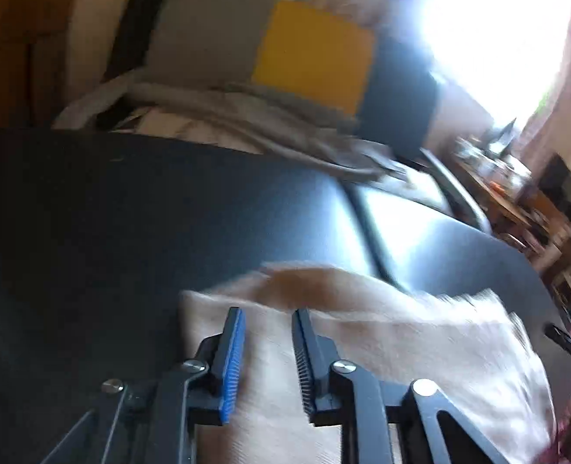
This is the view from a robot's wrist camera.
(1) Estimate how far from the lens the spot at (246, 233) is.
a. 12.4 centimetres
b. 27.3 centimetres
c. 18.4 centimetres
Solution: b
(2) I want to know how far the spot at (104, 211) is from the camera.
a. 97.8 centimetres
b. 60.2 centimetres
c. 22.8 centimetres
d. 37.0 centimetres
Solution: c
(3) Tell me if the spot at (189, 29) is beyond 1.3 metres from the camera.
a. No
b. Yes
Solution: a
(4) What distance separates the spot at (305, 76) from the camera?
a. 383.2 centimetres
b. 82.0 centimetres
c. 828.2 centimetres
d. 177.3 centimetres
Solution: b
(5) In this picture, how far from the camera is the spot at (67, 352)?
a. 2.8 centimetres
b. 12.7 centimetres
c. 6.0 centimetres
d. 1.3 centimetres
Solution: b
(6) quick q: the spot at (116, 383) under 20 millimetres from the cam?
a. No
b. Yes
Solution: a
